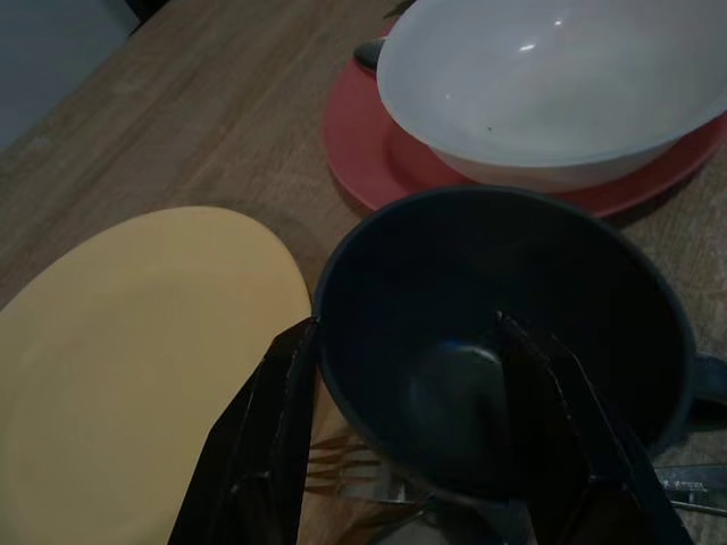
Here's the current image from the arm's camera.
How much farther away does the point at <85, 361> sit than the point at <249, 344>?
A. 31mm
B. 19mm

A

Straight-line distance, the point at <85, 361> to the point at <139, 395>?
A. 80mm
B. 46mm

B

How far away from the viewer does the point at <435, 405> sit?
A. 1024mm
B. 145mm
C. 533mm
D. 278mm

B

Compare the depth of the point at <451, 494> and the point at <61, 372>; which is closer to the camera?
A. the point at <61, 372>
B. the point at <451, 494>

B

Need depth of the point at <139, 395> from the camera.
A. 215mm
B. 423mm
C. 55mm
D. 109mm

A

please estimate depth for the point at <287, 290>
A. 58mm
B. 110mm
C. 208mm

C

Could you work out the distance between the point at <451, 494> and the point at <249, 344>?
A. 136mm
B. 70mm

A

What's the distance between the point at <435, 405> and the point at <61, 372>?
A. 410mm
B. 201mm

B

